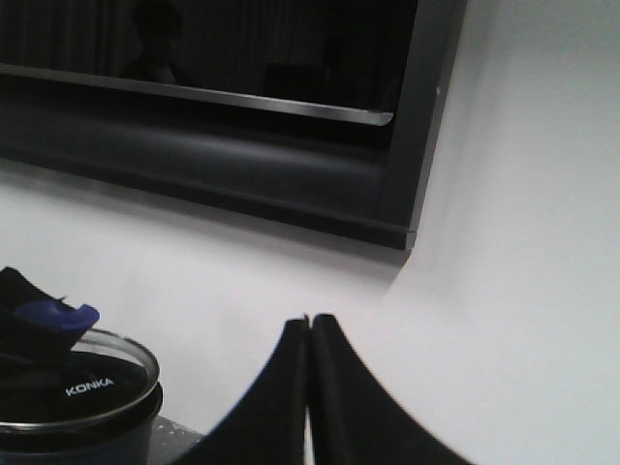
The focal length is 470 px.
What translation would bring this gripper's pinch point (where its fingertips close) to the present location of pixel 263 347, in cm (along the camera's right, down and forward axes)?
(-6.6, 13.0, 49.7)

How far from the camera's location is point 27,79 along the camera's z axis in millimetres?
703

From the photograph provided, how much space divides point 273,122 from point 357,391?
51.2 centimetres

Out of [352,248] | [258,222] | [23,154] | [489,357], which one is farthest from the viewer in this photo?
[23,154]

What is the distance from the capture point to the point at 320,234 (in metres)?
0.585

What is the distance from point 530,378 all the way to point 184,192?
0.440 metres

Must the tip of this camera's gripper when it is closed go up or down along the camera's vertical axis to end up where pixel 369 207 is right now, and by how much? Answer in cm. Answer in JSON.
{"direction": "up", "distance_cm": 4.8}

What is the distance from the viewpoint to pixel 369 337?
0.562m

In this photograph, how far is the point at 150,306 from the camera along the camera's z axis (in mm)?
679

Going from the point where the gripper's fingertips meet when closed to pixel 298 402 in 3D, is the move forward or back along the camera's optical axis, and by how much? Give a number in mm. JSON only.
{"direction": "back", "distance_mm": 41}

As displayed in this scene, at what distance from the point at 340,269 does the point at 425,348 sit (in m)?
0.132

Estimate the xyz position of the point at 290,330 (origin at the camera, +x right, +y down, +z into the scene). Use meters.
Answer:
(-0.005, 0.023, 0.103)

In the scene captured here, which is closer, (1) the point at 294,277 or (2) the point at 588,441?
(2) the point at 588,441

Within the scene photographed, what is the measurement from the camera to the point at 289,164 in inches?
21.77

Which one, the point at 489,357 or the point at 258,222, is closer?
the point at 489,357

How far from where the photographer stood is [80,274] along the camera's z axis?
28.60 inches

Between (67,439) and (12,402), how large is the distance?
0.190 ft

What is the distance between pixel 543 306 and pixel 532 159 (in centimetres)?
15.3

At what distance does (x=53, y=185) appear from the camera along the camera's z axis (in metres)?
0.747

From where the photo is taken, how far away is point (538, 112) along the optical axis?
19.39 inches

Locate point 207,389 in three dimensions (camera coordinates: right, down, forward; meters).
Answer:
(-0.143, 0.226, 0.645)

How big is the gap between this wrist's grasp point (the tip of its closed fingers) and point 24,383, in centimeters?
36.3

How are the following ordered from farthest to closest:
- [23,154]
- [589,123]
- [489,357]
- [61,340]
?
1. [23,154]
2. [489,357]
3. [589,123]
4. [61,340]

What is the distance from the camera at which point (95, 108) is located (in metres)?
0.657

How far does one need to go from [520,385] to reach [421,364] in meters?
0.102

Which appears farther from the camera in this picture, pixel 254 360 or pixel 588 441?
pixel 254 360

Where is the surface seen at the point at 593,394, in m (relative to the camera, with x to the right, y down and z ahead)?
(0.281, 0.173, 0.480)
